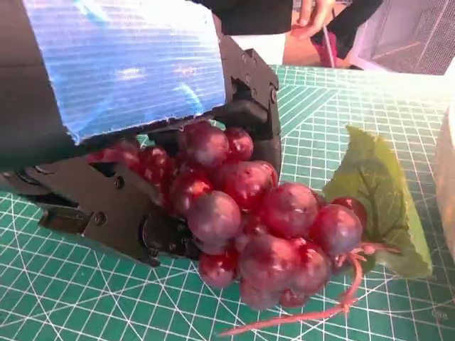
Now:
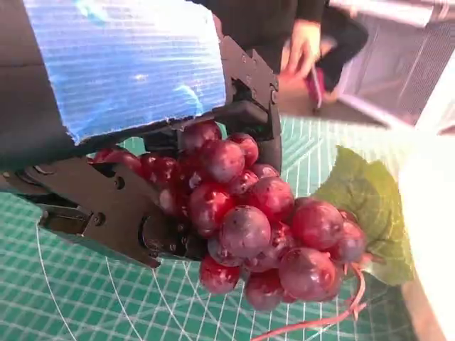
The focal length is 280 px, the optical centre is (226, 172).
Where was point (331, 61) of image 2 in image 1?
[344, 24]
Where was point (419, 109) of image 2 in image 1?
[440, 73]
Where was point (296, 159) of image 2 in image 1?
[310, 112]
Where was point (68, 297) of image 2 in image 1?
[39, 270]
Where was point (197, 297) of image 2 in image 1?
[192, 269]
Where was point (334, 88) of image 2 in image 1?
[347, 54]
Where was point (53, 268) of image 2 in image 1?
[24, 237]
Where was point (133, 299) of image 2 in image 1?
[115, 272]
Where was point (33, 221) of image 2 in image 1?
hidden
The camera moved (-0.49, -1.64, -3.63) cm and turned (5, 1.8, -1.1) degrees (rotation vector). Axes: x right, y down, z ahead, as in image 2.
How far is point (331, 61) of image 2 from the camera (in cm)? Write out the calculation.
Match in image 1: (344, 24)
Lens distortion: small
With the camera's turn undone = (344, 24) rotated by (-5, -1.8, 1.1) degrees = (332, 58)
Parallax in y = 58 − 61 = -3 px, too small to triangulate
Depth ≈ 219.5 cm
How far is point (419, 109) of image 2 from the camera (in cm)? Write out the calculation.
Match in image 1: (440, 73)
Lens distortion: small
With the camera's turn undone = (440, 73) rotated by (-5, -1.8, 1.1) degrees = (423, 105)
Parallax in x = 423 − 419 = 4 px, too small to triangulate
Depth ≈ 184.7 cm
